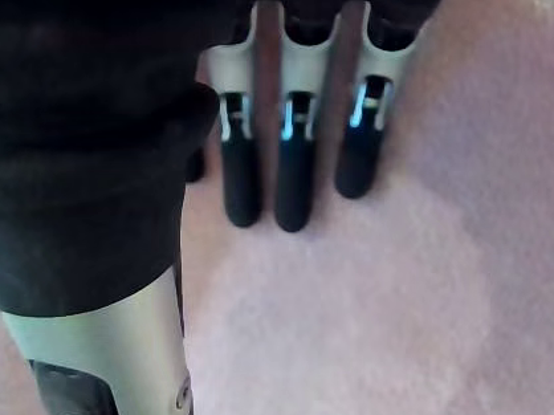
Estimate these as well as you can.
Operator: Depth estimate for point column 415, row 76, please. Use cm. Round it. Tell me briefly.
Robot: Estimated at 13 cm.
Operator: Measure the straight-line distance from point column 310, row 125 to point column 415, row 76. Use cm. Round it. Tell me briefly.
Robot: 4 cm or so.
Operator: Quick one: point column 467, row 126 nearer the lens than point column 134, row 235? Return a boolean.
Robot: False
